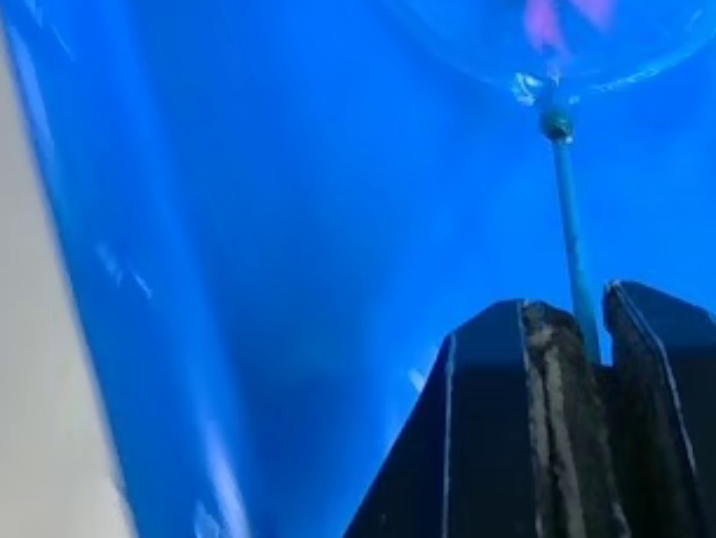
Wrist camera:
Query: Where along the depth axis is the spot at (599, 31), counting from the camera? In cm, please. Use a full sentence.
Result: The camera is separated from the spot at (599, 31) by 15.2 cm.
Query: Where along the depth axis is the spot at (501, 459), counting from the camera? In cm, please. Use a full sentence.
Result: The camera is separated from the spot at (501, 459) by 6.4 cm.
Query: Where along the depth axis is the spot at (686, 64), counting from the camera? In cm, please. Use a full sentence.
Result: The camera is separated from the spot at (686, 64) by 15.7 cm.
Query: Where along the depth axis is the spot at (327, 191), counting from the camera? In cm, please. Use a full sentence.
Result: The camera is separated from the spot at (327, 191) by 14.3 cm.
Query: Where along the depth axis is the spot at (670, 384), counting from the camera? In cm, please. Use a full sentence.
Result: The camera is separated from the spot at (670, 384) by 6.6 cm.
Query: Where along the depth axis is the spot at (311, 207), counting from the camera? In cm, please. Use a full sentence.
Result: The camera is separated from the spot at (311, 207) by 14.2 cm.
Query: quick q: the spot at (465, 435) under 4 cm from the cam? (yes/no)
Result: No.
